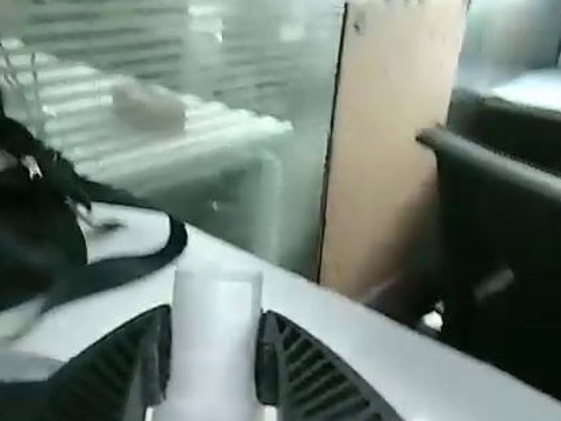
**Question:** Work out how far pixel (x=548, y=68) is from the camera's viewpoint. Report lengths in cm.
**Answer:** 202 centimeters

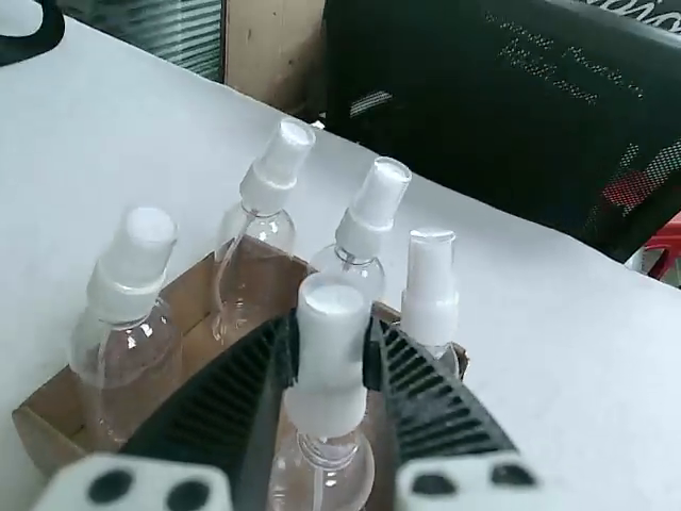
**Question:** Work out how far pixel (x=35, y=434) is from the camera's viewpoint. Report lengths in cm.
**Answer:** 20 centimeters

